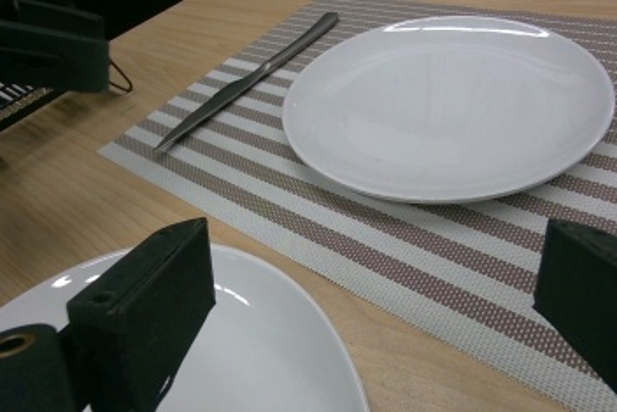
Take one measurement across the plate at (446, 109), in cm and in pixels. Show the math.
Physical size: about 19.3 cm
Edge pixels: (283, 121), (613, 98)
Size in the image = sqrt((613 - 283)^2 + (121 - 98)^2) = 331 px
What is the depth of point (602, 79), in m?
0.223
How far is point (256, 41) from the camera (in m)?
0.381
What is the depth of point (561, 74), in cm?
24.3
